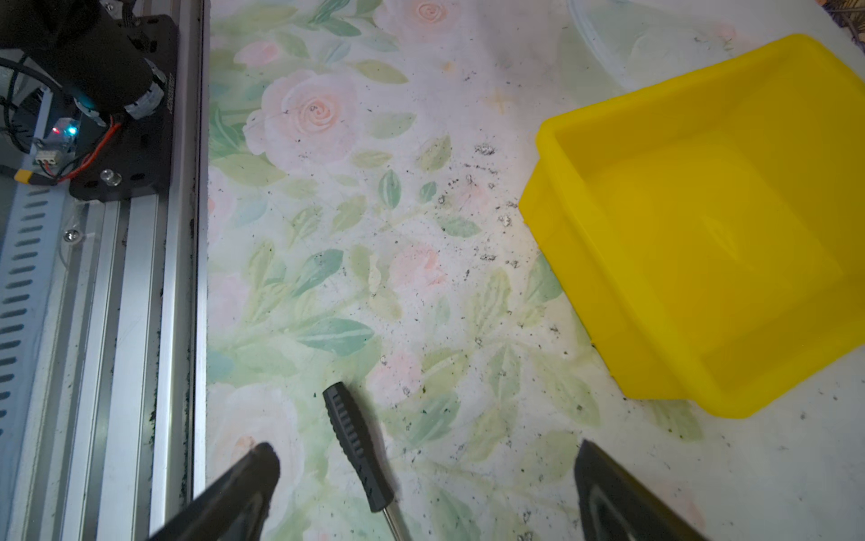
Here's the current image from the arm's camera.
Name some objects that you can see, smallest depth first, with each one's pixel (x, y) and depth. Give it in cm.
- black screwdriver: [349, 427]; 18.4 cm
- clear plastic container: [641, 43]; 33.0 cm

